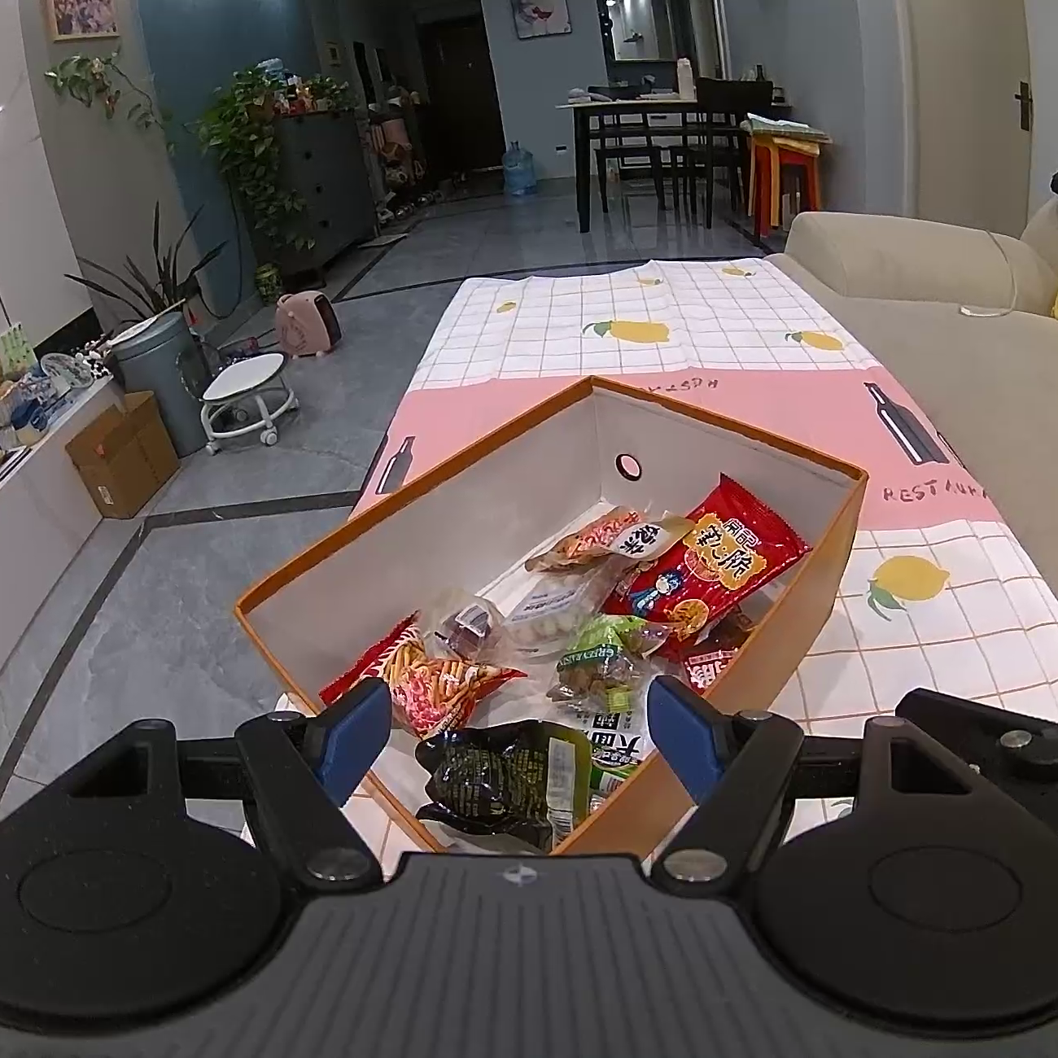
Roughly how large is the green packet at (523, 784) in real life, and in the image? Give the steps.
True size ≈ 7.9 cm
Edge pixels: (430, 776), (589, 790)
Size in the image = sqrt((589 - 430)^2 + (790 - 776)^2) = 160 px
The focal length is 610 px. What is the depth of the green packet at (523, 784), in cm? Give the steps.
Distance from the camera = focal length * true size / size in the image = 610 * 7.9 / 160 = 30.1 cm
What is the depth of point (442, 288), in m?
2.391
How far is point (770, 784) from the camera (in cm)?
7.6
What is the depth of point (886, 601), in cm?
37.3
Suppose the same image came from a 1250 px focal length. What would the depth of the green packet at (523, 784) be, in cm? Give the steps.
Distance from the camera = focal length * true size / size in the image = 1250 * 7.9 / 160 = 61.7 cm
